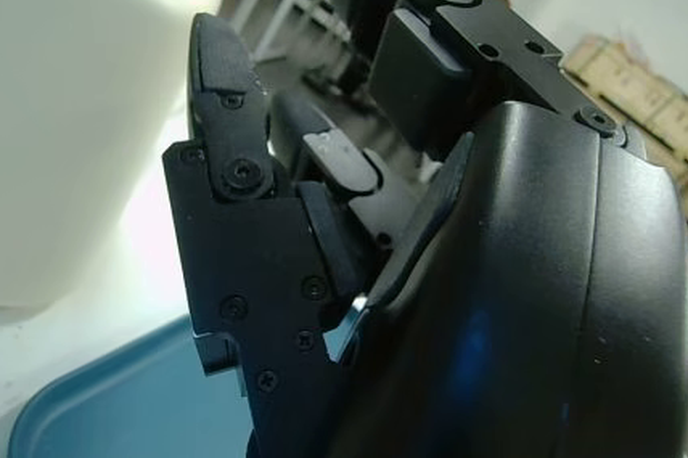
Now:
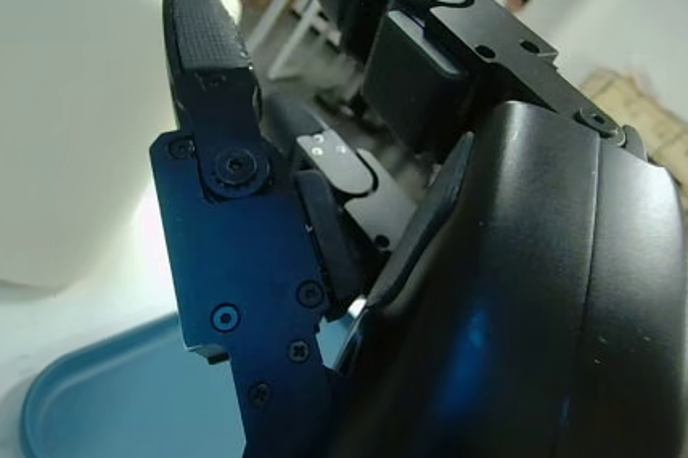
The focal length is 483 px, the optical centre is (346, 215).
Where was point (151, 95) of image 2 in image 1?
[128, 94]
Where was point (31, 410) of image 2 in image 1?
[20, 446]
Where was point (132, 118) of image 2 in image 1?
[108, 120]
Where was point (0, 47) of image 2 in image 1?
out of view
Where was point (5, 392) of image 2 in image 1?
out of view
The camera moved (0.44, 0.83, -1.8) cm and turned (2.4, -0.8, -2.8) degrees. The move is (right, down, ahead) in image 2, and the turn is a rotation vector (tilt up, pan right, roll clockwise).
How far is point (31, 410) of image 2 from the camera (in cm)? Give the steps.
Same point in image 1: (20, 446)
Lens distortion: small
With the camera's turn undone = (20, 446) rotated by (-2.4, 0.8, 2.8) degrees = (12, 453)
Shift in y = 453 − 410 = 43 px
Pixels from centre = 453 − 215 = 238 px
Depth = (focal length × move down − pixels from centre × move ahead) ÷ shift = (483 × 0.83 − 238 × (-1.8)) ÷ 43 = (400.89 − (-428.4)) ÷ 43 = 829.29 ÷ 43 = 19.3 cm
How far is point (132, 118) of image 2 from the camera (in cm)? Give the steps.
Same point in image 1: (108, 120)
Lens distortion: small
With the camera's turn undone = (108, 120) rotated by (-2.4, 0.8, 2.8) degrees = (122, 130)
Shift in y = 130 − 118 = 12 px
Pixels from centre = 130 − 215 = -85 px
Depth = (focal length × move down − pixels from centre × move ahead) ÷ shift = (483 × 0.83 − (-85) × (-1.8)) ÷ 12 = (400.89 − 153) ÷ 12 = 247.89 ÷ 12 = 20.7 cm
